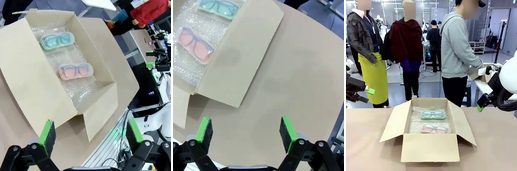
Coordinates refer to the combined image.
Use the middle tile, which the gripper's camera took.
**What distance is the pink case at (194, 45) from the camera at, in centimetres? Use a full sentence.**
The range from the camera to the pink case at (194, 45) is 35.3 centimetres.

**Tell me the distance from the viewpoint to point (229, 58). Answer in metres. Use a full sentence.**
From where the picture was taken, point (229, 58) is about 0.298 metres away.

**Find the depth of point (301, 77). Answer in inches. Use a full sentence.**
In camera coordinates, point (301, 77) has a depth of 15.4 inches.

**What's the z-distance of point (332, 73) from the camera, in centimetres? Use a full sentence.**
Point (332, 73) lies at roughly 40.5 centimetres from the camera.

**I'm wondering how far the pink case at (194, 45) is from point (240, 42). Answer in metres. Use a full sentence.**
From point (240, 42) to the pink case at (194, 45) it is 0.162 metres.

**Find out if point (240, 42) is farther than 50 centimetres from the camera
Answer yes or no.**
no

